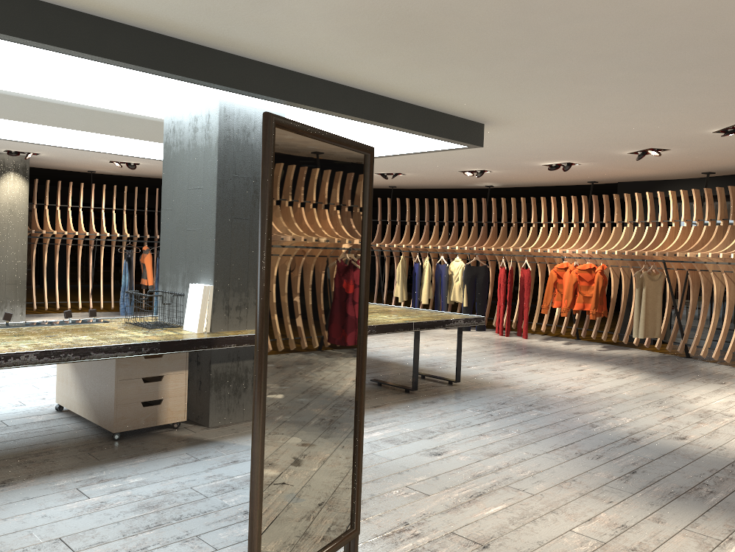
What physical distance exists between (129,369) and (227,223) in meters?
1.30

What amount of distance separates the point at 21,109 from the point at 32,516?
439 cm

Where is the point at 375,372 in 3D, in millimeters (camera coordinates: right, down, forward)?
(99, 1124, 7636)

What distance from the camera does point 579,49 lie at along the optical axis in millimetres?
4204

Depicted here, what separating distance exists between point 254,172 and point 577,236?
785 cm

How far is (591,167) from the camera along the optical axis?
9697mm

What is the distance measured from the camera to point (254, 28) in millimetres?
4050

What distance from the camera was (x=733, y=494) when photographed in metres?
4.04

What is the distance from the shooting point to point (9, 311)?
1082cm

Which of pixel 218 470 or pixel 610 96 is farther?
pixel 610 96

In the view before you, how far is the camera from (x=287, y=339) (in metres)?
2.47

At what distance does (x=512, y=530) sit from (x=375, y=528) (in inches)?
27.9

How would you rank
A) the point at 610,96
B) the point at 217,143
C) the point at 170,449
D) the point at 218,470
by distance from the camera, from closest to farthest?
the point at 218,470 < the point at 170,449 < the point at 217,143 < the point at 610,96

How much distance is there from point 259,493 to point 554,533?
179cm

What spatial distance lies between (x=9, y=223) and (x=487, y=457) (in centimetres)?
935

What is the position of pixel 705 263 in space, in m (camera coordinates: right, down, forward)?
(4.53, -0.17, 8.75)

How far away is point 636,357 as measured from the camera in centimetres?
962

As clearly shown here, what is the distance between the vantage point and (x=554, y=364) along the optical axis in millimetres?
8691

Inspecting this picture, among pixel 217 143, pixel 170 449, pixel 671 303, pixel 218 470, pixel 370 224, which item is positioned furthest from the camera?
pixel 671 303

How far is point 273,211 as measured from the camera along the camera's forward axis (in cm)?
235

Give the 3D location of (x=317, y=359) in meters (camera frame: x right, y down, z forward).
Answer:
(-0.20, 0.34, 2.66)

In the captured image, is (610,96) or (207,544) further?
(610,96)

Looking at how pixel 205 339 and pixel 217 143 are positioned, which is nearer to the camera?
pixel 205 339
